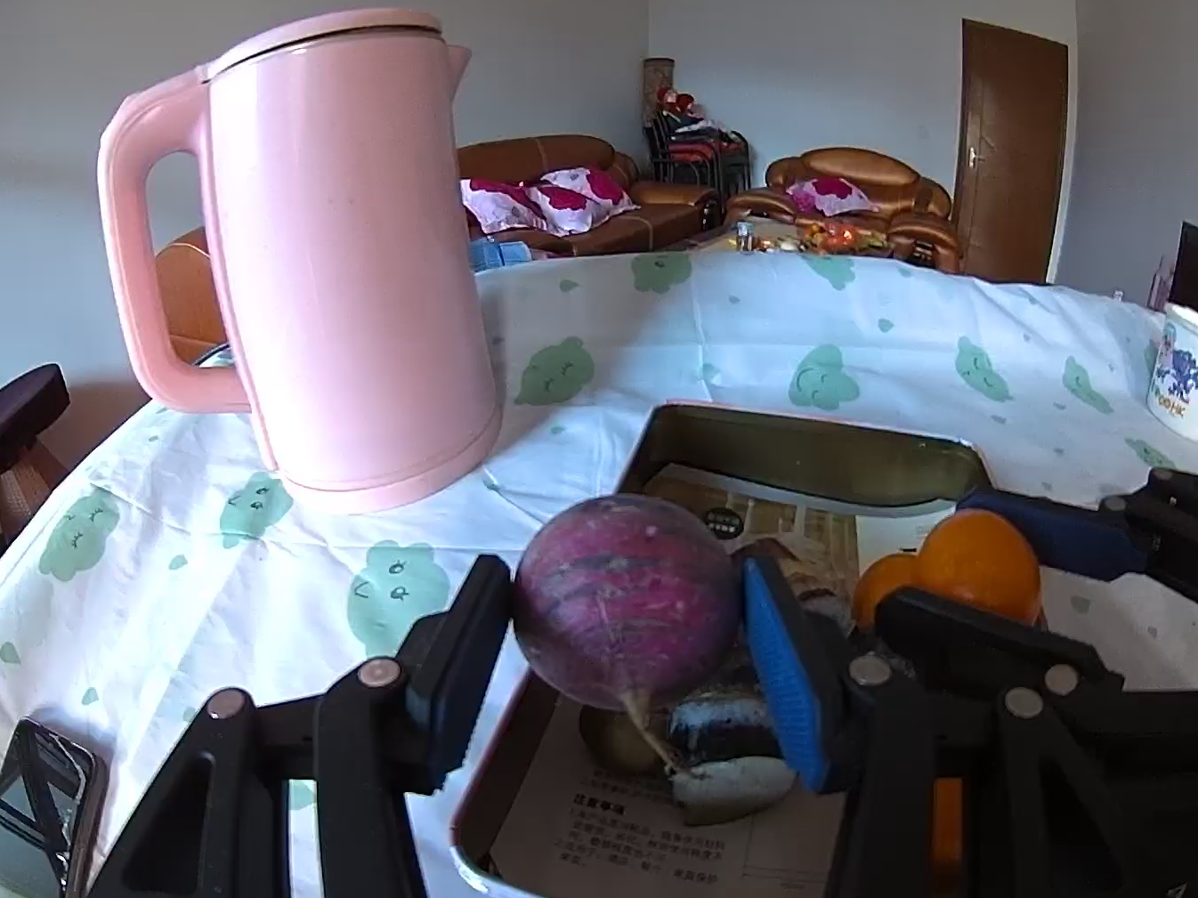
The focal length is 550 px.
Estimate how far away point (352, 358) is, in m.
0.215
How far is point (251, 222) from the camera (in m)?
0.175
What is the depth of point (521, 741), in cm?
12.5
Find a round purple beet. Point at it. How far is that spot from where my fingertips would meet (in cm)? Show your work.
Where the fingertips would meet: pixel (623, 570), depth ≈ 13.1 cm
Round purple beet: pixel (627, 593), depth ≈ 10.0 cm
Ahead = object depth - fingertip depth = 10.0 - 13.1 = -3.1 cm
Right of the fingertips ≈ 0.1 cm
Down from the fingertips ≈ -0.4 cm
Straight-line distance = sqrt(ahead^2 + right^2 + down^2) = sqrt((-3.1)^2 + 0.1^2 + (-0.4)^2) = 3.1 cm
